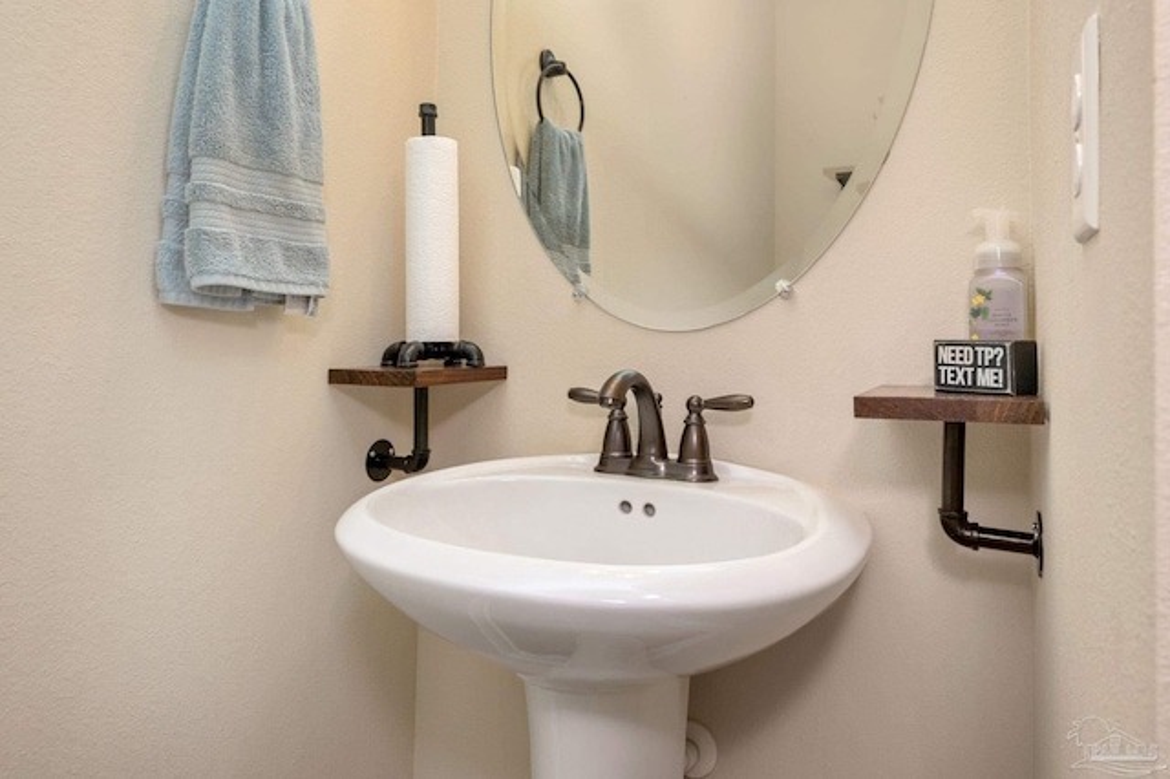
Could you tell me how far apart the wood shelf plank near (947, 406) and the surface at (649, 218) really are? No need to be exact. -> roughly 586 mm
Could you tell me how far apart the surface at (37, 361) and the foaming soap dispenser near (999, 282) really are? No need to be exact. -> roughly 1160 mm
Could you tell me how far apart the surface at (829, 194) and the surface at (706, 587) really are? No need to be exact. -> roughly 696 mm
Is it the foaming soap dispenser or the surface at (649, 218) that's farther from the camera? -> the surface at (649, 218)
